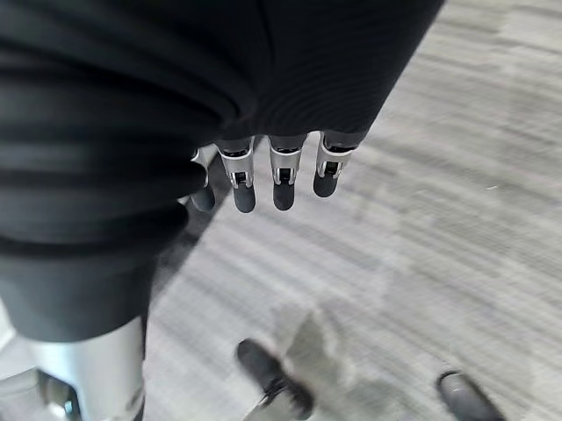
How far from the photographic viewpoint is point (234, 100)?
0.211 feet

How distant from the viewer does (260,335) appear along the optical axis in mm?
589

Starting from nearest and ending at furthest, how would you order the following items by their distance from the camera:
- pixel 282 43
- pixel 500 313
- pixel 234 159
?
pixel 282 43
pixel 234 159
pixel 500 313

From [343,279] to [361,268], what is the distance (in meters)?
0.042

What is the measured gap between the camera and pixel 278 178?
0.632ft

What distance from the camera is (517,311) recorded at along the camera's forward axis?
494mm

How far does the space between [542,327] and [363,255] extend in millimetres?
318

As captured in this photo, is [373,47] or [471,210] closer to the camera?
[373,47]

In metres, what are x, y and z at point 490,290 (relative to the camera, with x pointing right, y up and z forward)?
(0.410, -0.123, 0.511)

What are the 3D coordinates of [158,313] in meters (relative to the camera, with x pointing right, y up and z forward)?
(-0.259, -0.213, 0.658)

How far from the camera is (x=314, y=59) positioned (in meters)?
0.063

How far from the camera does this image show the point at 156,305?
2.181 feet

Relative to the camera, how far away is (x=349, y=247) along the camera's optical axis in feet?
1.919

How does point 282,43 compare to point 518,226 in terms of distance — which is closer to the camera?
point 282,43

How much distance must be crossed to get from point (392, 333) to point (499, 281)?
0.217 metres

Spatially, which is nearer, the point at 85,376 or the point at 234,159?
the point at 85,376

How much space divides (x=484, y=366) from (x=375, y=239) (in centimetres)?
28.4

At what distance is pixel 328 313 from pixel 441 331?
20.4cm

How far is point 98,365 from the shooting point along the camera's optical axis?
0.071 m

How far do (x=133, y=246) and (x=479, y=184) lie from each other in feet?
2.222

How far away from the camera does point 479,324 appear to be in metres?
0.503

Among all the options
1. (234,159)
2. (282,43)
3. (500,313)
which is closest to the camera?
(282,43)

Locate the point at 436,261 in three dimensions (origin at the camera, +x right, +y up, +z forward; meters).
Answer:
(0.329, -0.074, 0.543)
